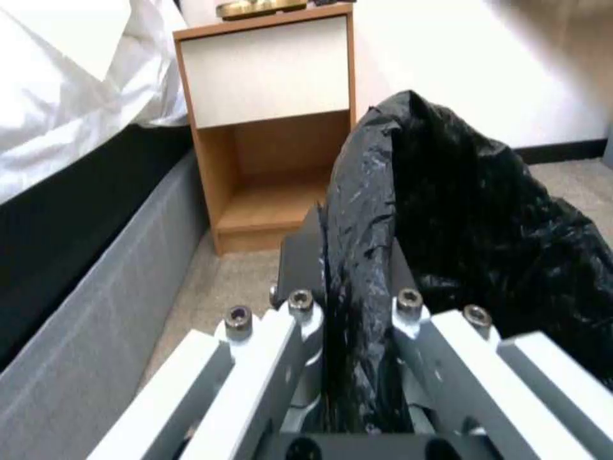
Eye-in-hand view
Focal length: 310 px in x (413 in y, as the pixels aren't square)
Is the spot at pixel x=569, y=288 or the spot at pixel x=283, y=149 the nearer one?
The spot at pixel x=569, y=288.

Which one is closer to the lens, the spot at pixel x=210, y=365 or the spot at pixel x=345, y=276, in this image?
The spot at pixel x=210, y=365.

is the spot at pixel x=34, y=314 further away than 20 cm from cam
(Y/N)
Y.

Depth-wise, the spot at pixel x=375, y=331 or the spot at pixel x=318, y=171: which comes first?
The spot at pixel x=375, y=331.

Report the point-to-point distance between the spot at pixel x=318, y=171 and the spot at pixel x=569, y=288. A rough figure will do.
89 cm.

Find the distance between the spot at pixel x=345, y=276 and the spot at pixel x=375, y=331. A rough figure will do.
2 cm.

